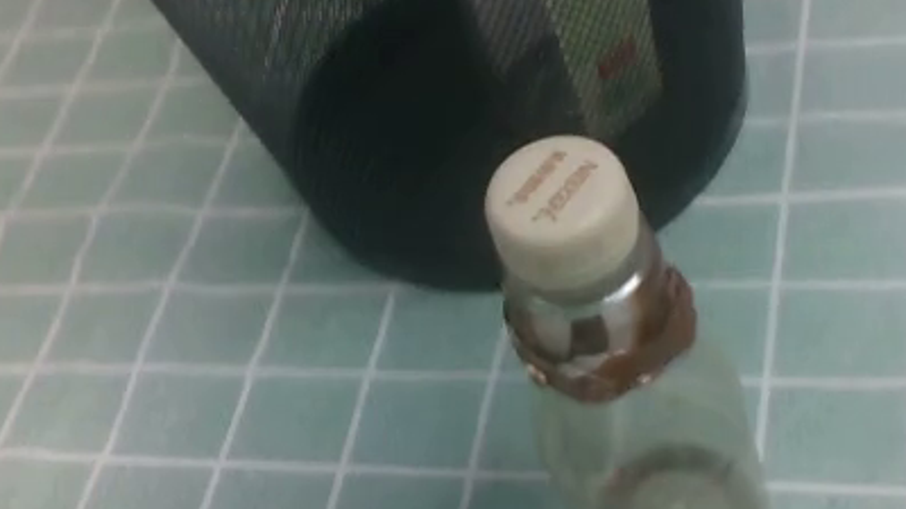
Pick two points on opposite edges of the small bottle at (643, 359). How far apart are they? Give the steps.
Physical span: about 4.5 cm
Edges: (534, 388), (707, 343)
Span in pixels = sqrt((707 - 534)^2 + (388 - 343)^2) = 179 px
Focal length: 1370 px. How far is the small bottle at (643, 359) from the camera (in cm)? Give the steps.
Distance from the camera = focal length * physical span / span in pixels = 1370 * 4.5 / 179 = 34.4 cm
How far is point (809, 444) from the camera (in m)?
0.44
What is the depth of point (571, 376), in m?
0.33
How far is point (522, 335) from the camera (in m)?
0.33
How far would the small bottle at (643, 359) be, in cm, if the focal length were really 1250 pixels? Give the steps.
Distance from the camera = focal length * physical span / span in pixels = 1250 * 4.5 / 179 = 31.4 cm
